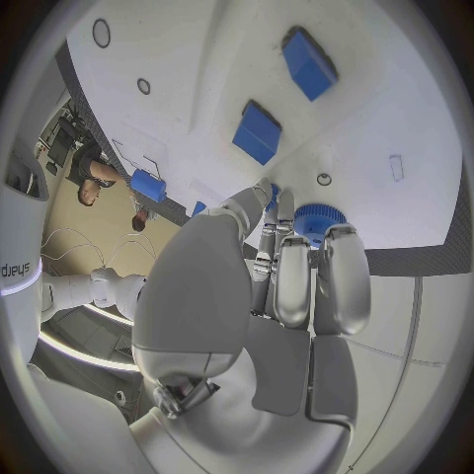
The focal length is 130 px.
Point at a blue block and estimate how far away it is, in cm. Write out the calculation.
Location: (259, 135)
Edges: (241, 121), (277, 148)
Size in the image = √((277 − 241)² + (148 − 121)²) = 45 px
Real size ≈ 2.0 cm
Depth = focal length × real size ÷ size in the image = 130 × 2.0 ÷ 45 = 5.8 cm
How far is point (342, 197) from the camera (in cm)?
8.7
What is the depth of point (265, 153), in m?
0.06
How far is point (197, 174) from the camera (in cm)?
14.7
